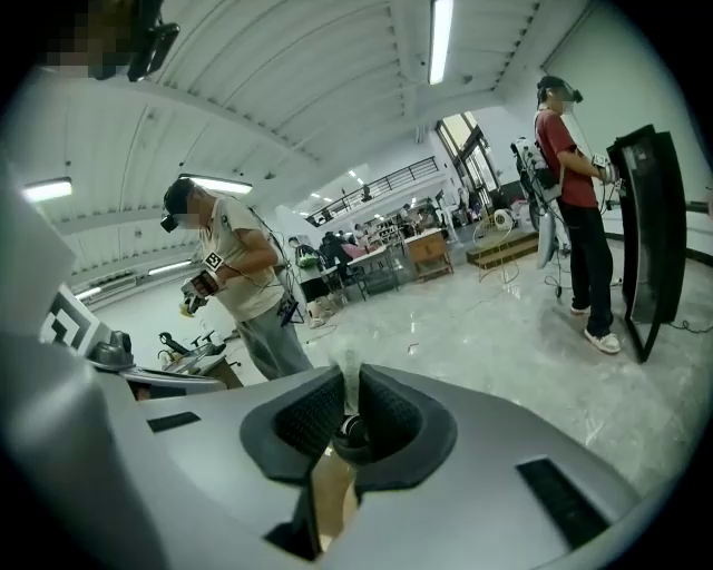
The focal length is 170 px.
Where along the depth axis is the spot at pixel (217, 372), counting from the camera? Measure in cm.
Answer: Approx. 53.5 centimetres.
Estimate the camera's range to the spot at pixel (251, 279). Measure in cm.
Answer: Approx. 77.7 centimetres.
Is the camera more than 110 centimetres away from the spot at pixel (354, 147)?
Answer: Yep.
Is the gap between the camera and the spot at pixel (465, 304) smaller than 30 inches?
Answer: Nope.
